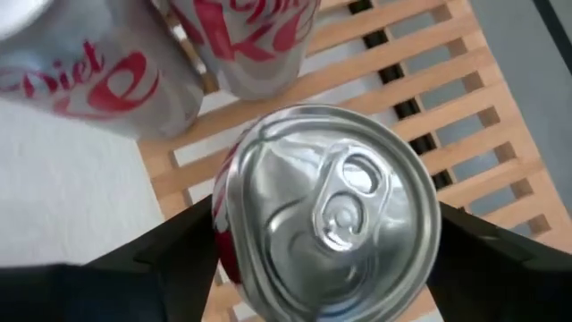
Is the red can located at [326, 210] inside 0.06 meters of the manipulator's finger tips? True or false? true
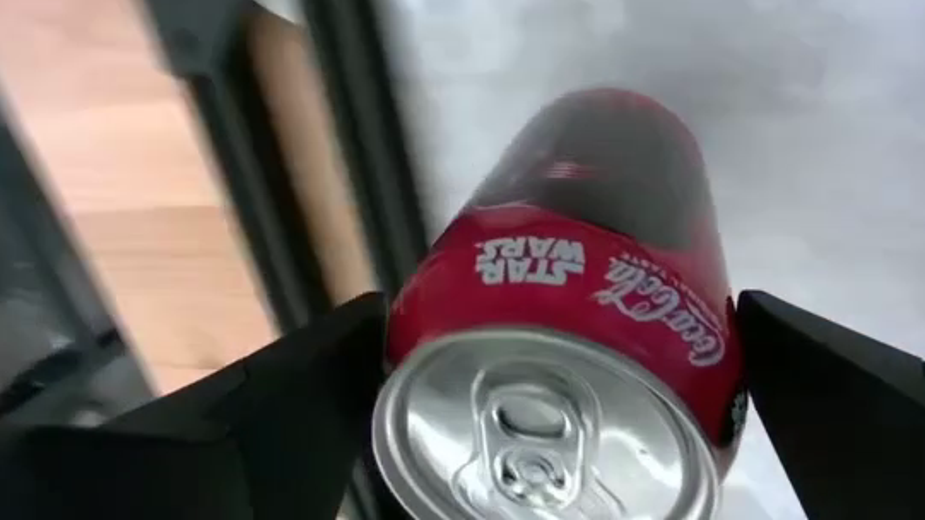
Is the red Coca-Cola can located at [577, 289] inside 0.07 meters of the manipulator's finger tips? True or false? true
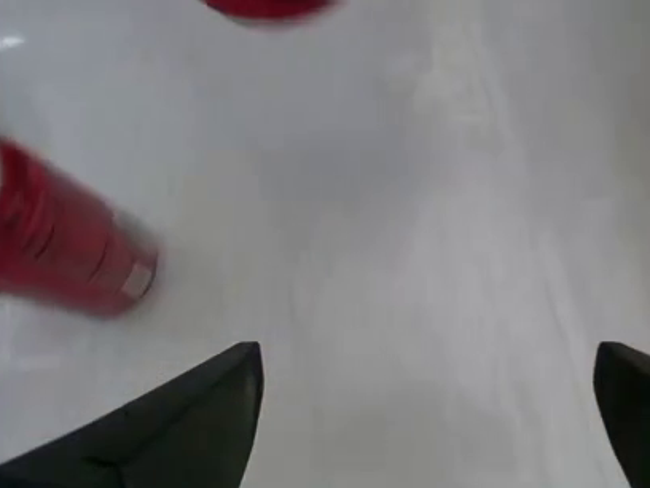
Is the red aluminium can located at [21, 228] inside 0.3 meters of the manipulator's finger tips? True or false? true
